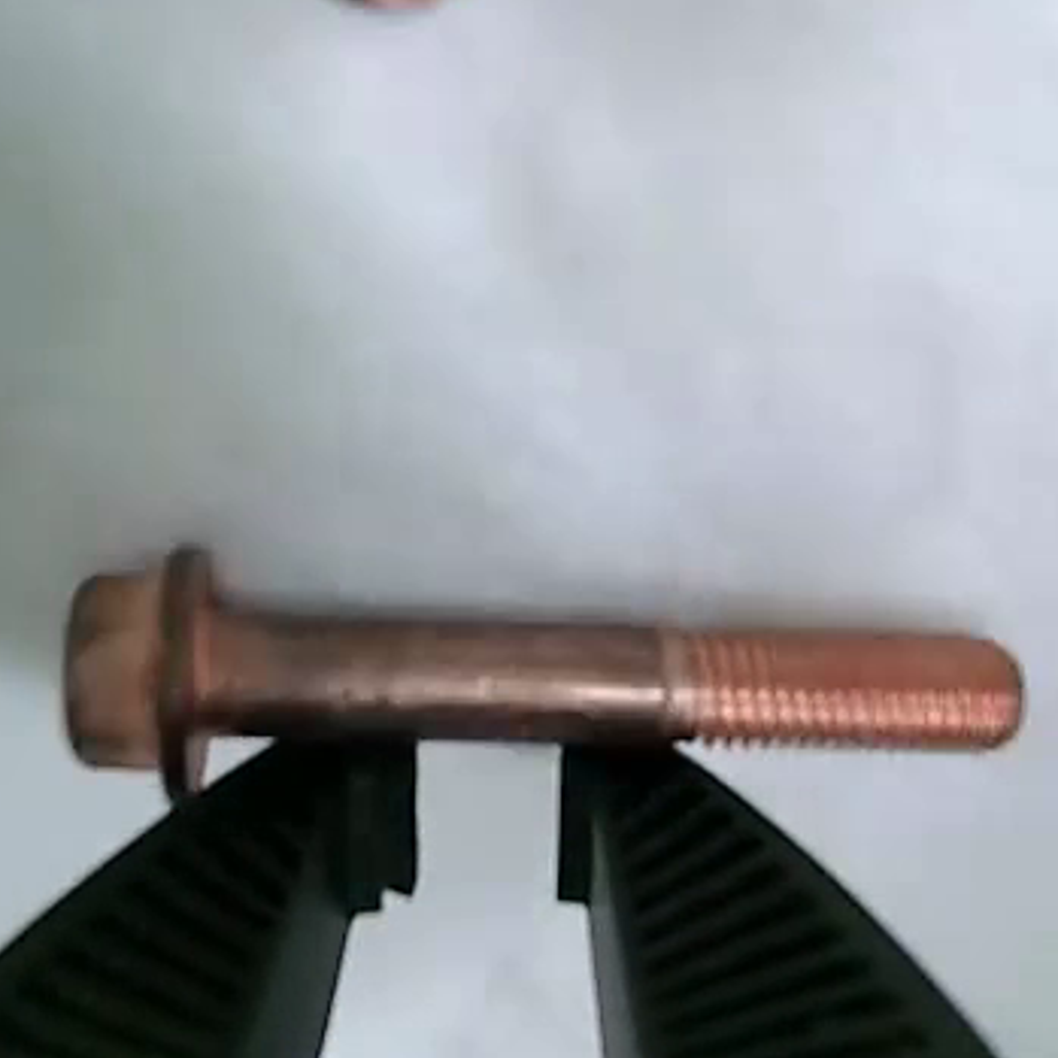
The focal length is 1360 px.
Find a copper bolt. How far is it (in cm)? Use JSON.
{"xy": [535, 683], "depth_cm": 11.4}
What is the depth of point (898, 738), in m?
0.120
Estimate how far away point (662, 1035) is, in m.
0.090
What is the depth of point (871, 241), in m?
0.097
